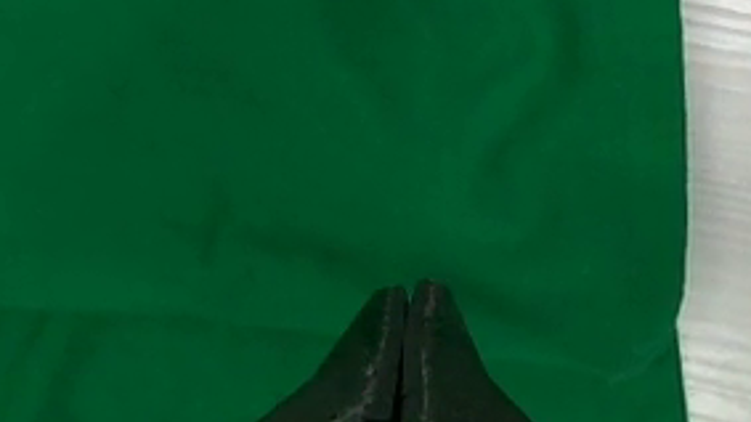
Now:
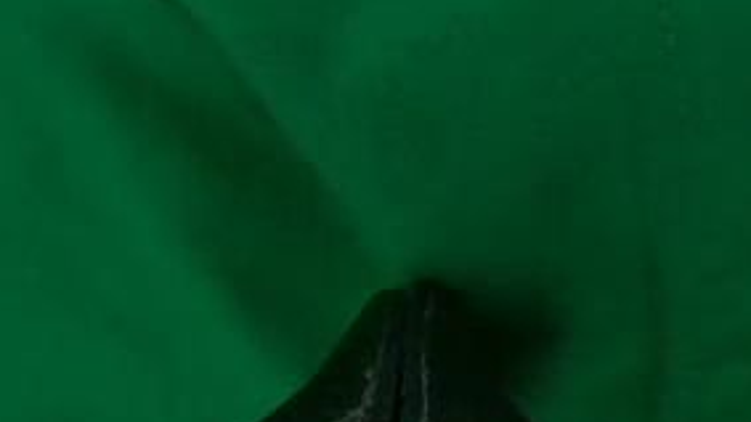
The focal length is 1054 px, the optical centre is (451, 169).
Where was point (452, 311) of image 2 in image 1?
on the gripper
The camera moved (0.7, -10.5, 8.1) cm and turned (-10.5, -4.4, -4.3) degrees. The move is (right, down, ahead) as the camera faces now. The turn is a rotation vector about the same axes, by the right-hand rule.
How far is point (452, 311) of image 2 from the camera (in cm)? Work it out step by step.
Match in image 1: it moves with the camera, so can't triangulate
Estimated depth ≈ 14.0 cm
